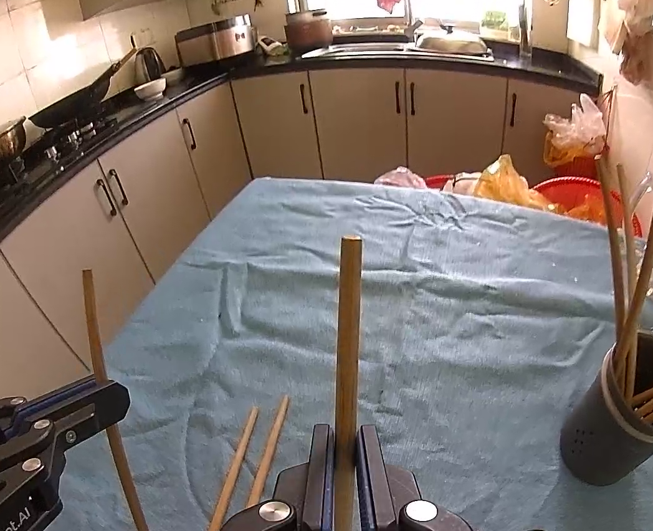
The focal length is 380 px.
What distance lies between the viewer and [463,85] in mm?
1207

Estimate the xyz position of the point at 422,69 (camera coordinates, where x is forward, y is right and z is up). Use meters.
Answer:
(1.227, 0.330, 0.723)

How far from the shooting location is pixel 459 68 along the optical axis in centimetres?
117.6

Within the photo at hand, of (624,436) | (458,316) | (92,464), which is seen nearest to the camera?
(624,436)

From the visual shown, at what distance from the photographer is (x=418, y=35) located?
1.420 meters

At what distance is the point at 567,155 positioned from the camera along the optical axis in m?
0.990

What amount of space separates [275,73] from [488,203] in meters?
1.218

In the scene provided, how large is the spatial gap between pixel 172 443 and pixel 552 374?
1.127 ft

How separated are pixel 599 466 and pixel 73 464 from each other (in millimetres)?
447

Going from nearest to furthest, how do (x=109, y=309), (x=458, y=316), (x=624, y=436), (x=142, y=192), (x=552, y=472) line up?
(x=624, y=436) < (x=552, y=472) < (x=458, y=316) < (x=109, y=309) < (x=142, y=192)

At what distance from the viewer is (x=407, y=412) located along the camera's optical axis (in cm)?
28.4

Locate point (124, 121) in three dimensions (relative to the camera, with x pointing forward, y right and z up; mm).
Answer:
(1097, -666, 513)

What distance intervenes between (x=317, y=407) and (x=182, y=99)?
1.295 m

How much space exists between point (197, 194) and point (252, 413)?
1276 mm

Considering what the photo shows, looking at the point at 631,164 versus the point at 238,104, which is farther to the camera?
the point at 238,104

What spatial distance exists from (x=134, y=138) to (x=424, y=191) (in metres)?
0.956

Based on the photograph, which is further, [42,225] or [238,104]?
[238,104]

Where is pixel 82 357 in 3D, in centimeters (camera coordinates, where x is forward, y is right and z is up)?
(94.8, -73.0, -23.9)

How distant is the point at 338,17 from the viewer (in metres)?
1.730

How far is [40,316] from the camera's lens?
2.635 feet

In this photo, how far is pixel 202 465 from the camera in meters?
0.264

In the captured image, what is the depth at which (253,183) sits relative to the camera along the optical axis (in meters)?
0.627
